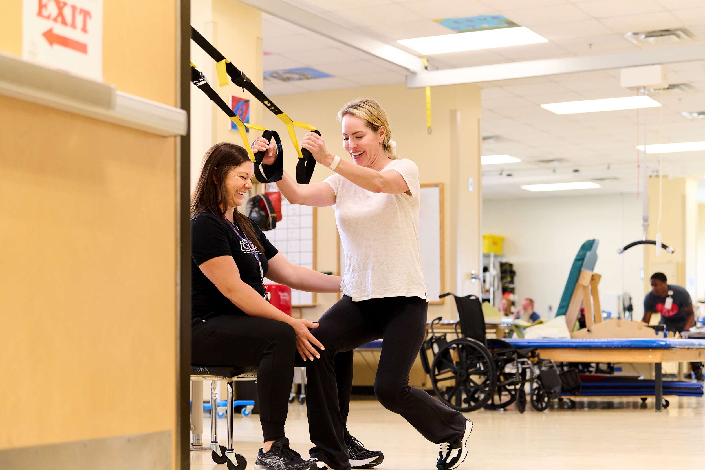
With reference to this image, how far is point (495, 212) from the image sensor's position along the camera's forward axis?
20.6m

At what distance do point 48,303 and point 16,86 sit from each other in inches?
16.4

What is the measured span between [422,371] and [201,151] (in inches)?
143

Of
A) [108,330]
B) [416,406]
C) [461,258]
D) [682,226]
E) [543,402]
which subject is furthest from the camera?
[682,226]

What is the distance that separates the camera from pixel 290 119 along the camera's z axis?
2.82 m

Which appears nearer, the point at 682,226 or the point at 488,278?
the point at 682,226

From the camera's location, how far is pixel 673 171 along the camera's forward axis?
15.5 m

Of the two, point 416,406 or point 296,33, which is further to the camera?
point 296,33

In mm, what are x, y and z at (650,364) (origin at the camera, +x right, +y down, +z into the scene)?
(2718, 1181, 7770)

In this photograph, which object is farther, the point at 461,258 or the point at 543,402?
the point at 461,258

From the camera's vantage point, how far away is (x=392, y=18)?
724 cm

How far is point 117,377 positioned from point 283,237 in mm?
7704

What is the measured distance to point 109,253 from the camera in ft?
5.92

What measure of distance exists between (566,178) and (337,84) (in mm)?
8627

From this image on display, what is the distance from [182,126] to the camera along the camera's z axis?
1.97m

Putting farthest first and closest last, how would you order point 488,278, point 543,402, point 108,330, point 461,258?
point 488,278 → point 461,258 → point 543,402 → point 108,330

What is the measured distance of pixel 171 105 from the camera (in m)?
1.98

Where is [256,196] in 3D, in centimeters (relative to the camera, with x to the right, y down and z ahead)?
(-71, -29, 627)

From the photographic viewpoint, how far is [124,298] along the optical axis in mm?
1840

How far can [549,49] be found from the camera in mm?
8133

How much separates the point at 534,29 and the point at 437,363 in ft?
10.1

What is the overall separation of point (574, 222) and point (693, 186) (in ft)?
12.1

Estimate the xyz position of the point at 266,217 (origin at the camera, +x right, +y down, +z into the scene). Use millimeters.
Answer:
(-633, -129, 6293)
